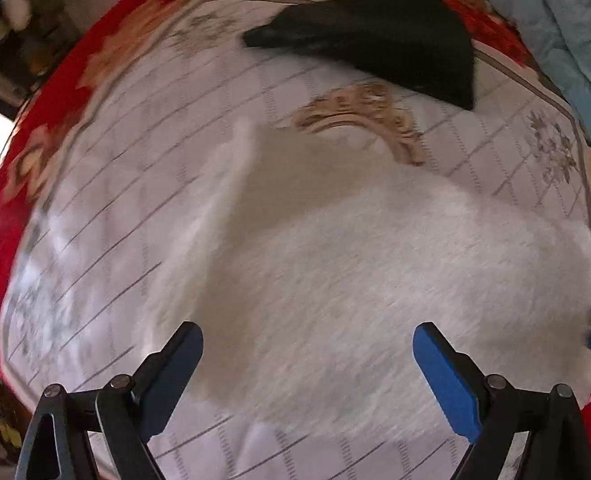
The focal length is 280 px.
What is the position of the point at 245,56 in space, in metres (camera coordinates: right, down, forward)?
(-0.075, -0.265, 0.332)

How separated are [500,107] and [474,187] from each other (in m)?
0.195

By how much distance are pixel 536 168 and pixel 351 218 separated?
1.109ft

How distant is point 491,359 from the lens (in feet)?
0.683

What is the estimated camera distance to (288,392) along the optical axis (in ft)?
0.697

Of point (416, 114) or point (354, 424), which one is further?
point (416, 114)

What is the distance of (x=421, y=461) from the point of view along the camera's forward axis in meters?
0.207

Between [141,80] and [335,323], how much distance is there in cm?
43.8

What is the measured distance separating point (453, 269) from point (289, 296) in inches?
6.20

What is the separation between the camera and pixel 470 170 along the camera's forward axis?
285mm

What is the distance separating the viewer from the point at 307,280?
0.770 feet

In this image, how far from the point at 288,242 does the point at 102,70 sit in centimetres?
49.9

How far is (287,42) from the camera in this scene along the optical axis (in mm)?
293

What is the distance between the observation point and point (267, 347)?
0.223 meters

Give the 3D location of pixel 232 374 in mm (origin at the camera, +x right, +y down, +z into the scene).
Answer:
(-56, 117, 218)

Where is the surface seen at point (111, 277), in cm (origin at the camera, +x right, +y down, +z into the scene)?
(-21.3, 4.2, 26.6)

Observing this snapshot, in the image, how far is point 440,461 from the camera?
0.207 m

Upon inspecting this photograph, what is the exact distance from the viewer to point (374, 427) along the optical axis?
208 mm

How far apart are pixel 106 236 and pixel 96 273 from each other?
46 mm

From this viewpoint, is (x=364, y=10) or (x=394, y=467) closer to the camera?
(x=394, y=467)

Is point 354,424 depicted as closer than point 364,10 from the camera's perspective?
Yes
